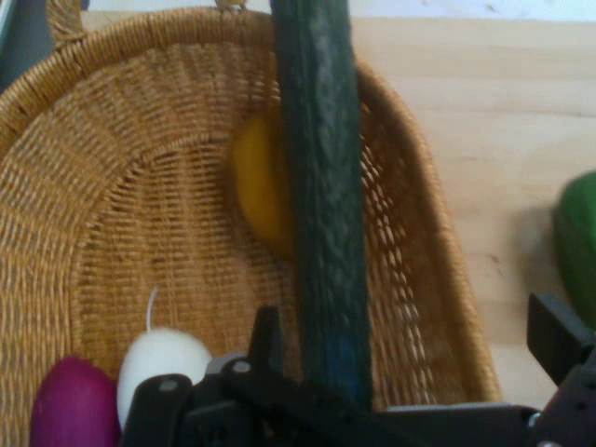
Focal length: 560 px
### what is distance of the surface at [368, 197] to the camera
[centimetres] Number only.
31.0

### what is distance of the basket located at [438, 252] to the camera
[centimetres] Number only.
25.3

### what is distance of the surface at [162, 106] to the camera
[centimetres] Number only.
34.4

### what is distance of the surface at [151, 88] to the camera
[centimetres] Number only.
33.7

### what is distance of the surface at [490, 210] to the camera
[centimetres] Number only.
33.5

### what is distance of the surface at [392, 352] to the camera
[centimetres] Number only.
29.1

